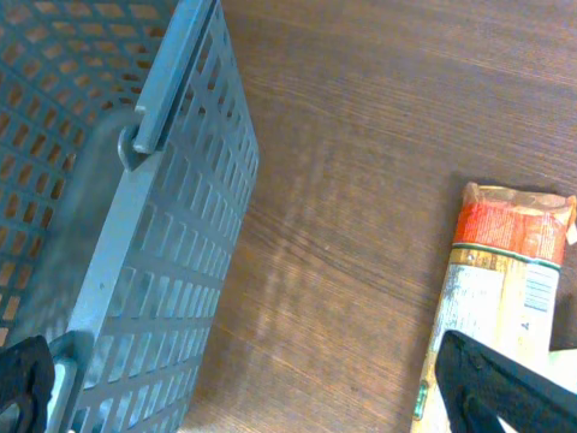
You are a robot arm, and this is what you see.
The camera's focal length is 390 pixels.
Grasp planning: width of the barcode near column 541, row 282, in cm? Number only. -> 2.6
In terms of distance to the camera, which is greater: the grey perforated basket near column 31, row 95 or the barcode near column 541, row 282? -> grey perforated basket
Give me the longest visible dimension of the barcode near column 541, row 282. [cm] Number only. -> 3.7
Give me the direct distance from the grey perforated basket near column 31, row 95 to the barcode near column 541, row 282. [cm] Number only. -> 50.6
